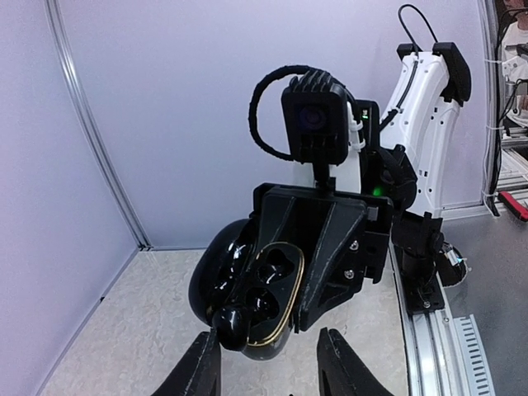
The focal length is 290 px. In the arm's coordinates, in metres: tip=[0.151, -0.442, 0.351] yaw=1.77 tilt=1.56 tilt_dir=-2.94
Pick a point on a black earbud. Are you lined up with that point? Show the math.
Black earbud: at (232, 324)
Where the gripper would land if lowered vertically: (272, 351)
Gap right in the picture ≈ -0.011 m
Gap up in the picture ≈ 0.002 m
Picture right, in the arm's axes = (cos(yaw), sin(yaw)) = (cos(1.77), sin(1.77)) = (-0.198, 0.980)
Picture up, in the arm's axes = (-sin(yaw), cos(yaw)) = (-0.980, -0.198)
Move = gap right × picture right + gap up × picture up = -0.011 × (-0.198, 0.980) + 0.002 × (-0.980, -0.198) = (0.000, -0.011) m
Target = tip + move = (0.151, -0.442) + (0.000, -0.011) = (0.151, -0.453) m
Length of the move = √(0.000² + (-0.011)²) = 0.011 m
Lined up (within 0.02 m)? 0.011 < 0.02, so yes
